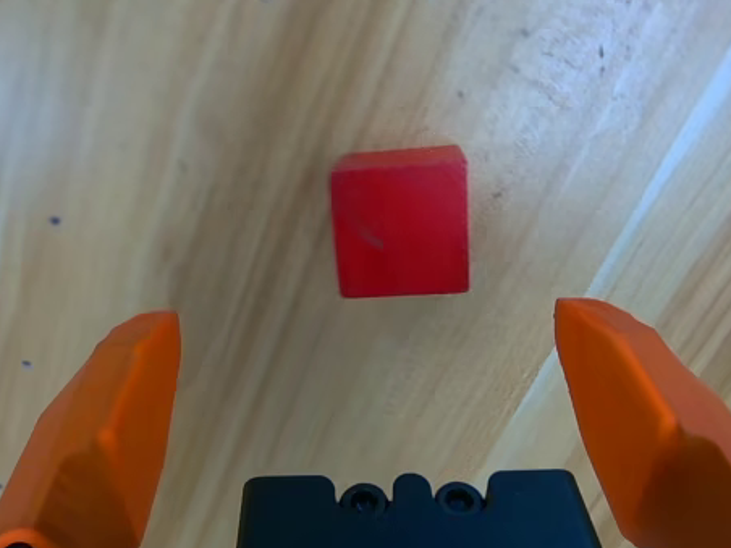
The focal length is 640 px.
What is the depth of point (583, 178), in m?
0.214
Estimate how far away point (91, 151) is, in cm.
23.7
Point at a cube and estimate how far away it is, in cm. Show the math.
Pixel: (400, 223)
Edges: (334, 225), (468, 218)
Size in pixels = sqrt((468 - 334)^2 + (225 - 218)^2) = 134 px
Real size: about 3.9 cm
Distance from the camera = focal length * real size / size in pixels = 640 * 3.9 / 134 = 18.6 cm
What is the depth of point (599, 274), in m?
0.224
